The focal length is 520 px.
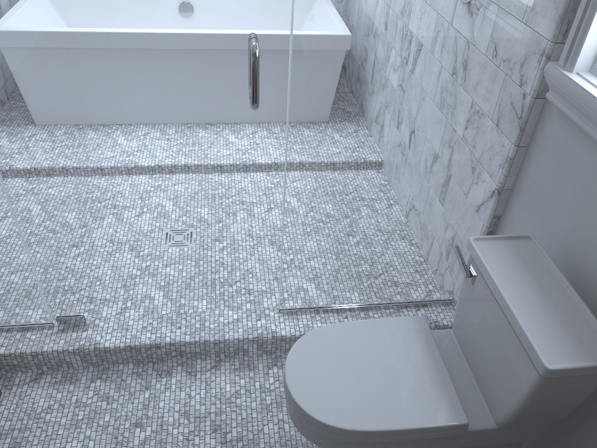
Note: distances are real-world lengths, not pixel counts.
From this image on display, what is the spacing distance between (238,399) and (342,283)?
6.75 feet

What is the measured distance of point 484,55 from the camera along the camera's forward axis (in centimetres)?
395

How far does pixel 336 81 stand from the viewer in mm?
4594

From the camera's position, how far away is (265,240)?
12.0ft

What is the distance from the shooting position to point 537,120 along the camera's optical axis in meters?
1.56

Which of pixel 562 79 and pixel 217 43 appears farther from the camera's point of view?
pixel 217 43

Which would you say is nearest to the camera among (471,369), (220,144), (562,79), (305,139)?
(562,79)

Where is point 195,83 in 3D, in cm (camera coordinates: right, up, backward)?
(-84, 115, -423)

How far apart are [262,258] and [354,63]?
2.44 meters

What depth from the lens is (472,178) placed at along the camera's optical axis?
3.97m

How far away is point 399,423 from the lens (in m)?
1.28

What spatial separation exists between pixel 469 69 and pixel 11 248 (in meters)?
3.56

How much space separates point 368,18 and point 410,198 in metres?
1.80

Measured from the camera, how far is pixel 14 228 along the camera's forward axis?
3.56m

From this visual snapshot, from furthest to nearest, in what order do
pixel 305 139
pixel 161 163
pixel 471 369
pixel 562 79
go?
pixel 305 139 > pixel 161 163 > pixel 471 369 > pixel 562 79

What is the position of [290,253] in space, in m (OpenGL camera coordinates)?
(-0.06, -0.21, -3.68)

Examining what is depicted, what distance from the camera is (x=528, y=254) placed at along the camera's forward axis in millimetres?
1405

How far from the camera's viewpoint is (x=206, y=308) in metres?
3.34

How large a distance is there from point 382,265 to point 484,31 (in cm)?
195

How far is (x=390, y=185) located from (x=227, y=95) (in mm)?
1572

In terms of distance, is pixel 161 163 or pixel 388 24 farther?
pixel 388 24

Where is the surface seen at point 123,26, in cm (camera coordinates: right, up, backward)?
(-159, 179, -468)

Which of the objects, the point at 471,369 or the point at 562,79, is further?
the point at 471,369
